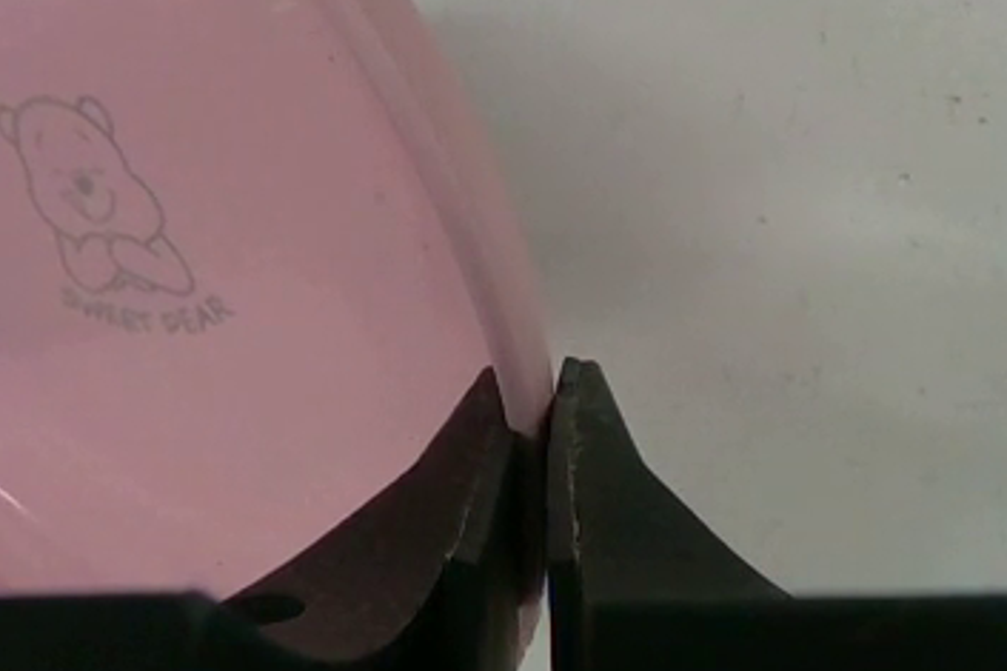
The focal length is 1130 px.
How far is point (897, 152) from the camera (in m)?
0.26
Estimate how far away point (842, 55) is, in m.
0.26
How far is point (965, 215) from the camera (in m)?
0.25
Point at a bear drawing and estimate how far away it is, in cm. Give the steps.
Pixel: (101, 207)
Edge pixels: (45, 98), (136, 289)
Span in pixels = sqrt((136 - 45)**2 + (289 - 98)**2) = 212 px
Physical span ~ 3.5 cm
Distance from the camera = focal length * physical span / span in pixels = 1130 * 3.5 / 212 = 18.7 cm
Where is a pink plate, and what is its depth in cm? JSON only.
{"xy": [49, 69], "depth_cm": 18.0}
